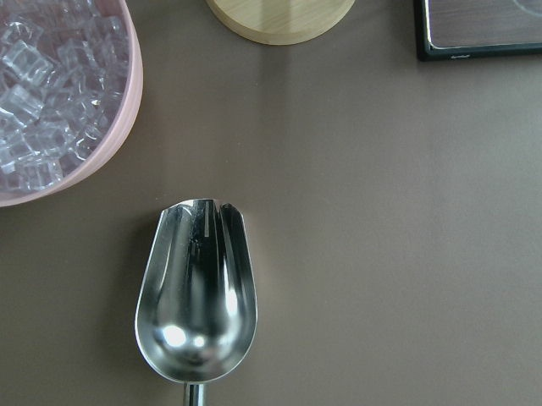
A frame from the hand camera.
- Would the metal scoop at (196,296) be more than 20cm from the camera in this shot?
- yes
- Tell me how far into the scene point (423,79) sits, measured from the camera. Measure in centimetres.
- about 34.8cm
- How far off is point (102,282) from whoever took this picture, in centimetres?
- about 35.1cm
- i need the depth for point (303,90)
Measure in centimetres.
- about 35.0cm
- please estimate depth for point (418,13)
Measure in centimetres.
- about 34.3cm
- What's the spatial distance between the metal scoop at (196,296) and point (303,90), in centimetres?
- about 20.2cm
